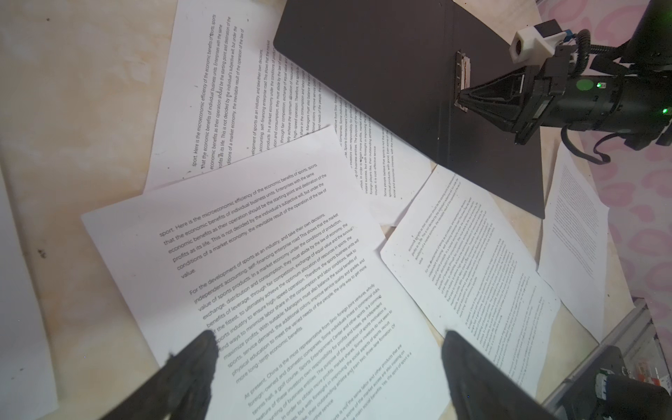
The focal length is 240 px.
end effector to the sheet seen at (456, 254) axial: 7 in
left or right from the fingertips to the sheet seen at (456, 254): right
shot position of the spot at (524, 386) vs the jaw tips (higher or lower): lower
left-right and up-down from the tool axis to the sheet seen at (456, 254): right by 6 in, then down by 4 in
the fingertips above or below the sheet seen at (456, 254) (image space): below
